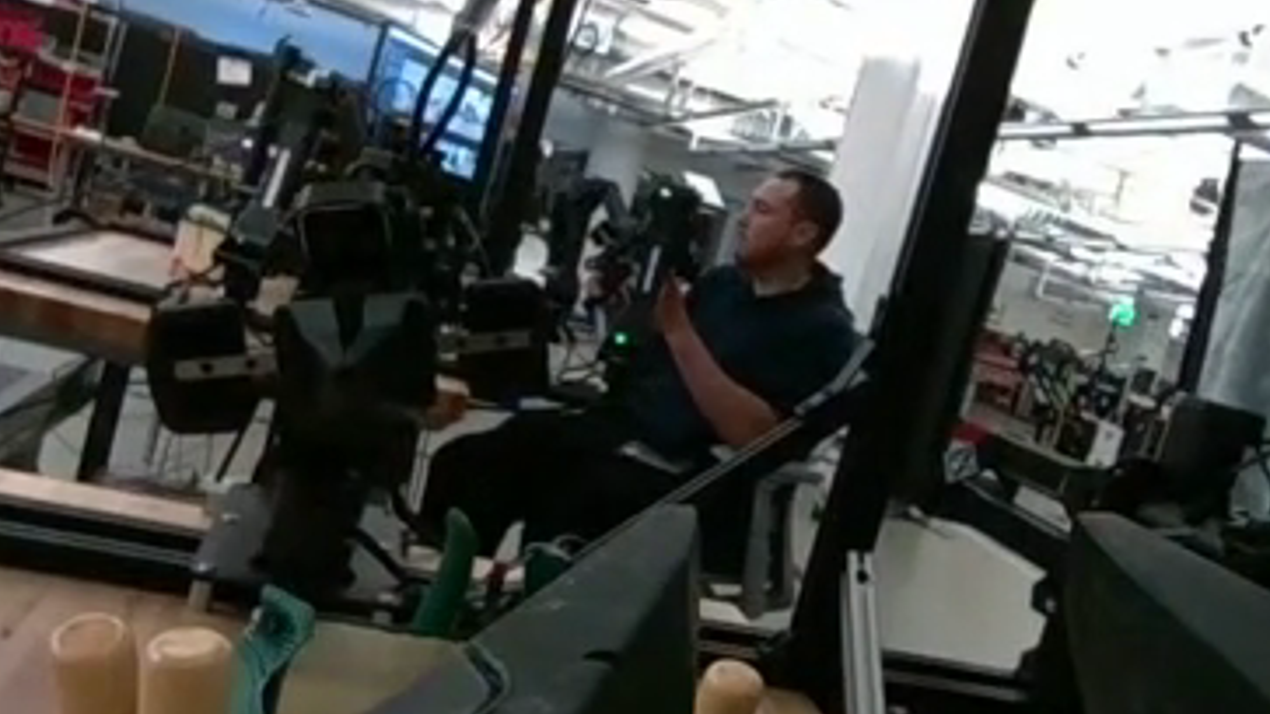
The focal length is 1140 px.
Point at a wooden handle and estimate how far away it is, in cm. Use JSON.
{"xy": [190, 652], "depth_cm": 22.3}
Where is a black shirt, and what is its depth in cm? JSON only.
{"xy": [781, 337], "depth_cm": 224.5}
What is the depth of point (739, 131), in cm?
547.7
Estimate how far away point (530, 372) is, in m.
0.604
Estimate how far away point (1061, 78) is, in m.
4.934
